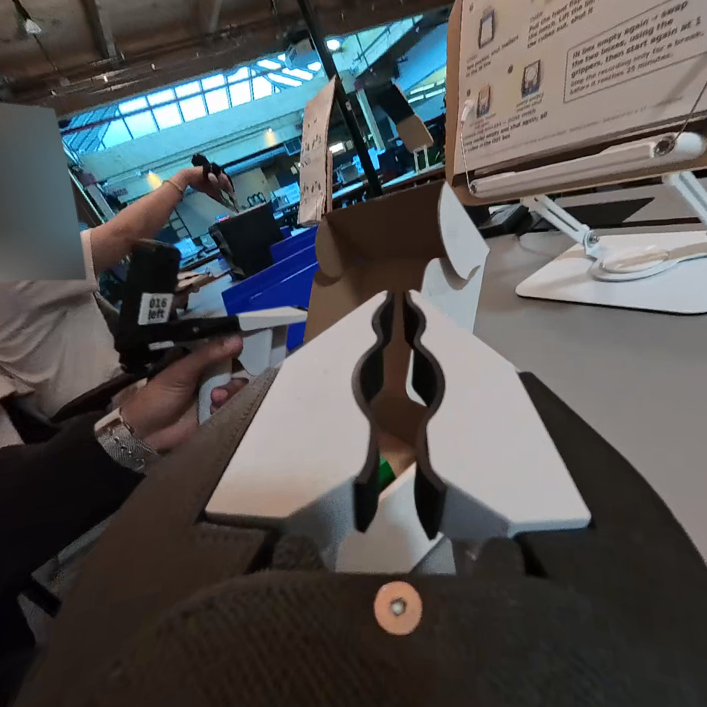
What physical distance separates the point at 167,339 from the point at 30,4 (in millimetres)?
5780

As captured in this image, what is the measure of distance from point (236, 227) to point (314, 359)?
48.44 inches

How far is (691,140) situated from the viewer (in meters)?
0.23

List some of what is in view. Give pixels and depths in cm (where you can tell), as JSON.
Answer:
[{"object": "seated person", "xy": [23, 347], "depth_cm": 110.1}, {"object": "blue bin", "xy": [274, 279]}, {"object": "raised lid", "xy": [378, 232], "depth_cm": 29.3}]

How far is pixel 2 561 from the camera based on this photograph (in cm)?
39.8

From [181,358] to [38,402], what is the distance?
39.35 inches

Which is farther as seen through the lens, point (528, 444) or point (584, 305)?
point (584, 305)

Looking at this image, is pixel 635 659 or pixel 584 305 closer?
pixel 635 659

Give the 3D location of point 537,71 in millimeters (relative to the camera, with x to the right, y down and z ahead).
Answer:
(162, -250, 323)

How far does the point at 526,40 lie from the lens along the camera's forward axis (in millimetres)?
331

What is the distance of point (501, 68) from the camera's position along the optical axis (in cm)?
36.0

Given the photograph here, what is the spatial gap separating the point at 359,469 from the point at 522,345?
1.128 feet

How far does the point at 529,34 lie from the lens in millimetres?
327

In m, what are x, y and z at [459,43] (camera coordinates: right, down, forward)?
(0.117, -0.344, 0.413)

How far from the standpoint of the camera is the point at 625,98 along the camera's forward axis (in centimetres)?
26.1

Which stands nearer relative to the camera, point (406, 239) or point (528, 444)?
point (528, 444)

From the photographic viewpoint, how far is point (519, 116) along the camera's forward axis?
34.8 cm

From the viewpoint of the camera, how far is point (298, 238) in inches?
41.05
